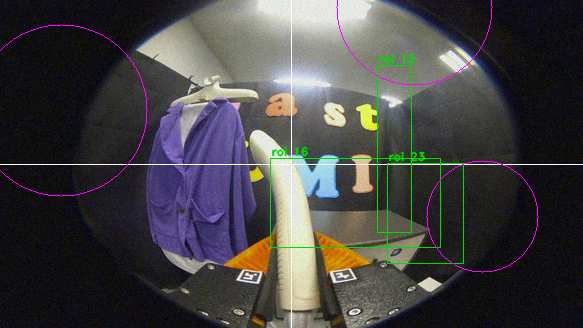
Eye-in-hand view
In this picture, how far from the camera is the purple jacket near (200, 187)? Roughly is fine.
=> 33 cm
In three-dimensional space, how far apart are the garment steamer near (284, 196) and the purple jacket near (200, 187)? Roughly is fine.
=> 32 cm
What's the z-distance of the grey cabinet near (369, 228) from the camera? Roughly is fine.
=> 40 cm
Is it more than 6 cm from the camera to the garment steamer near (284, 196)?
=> Yes
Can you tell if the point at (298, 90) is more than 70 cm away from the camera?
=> Yes
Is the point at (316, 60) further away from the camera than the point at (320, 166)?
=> Yes
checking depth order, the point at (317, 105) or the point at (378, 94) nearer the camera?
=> The point at (317, 105)
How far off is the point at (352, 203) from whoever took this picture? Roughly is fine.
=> 94 cm
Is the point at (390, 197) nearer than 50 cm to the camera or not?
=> No
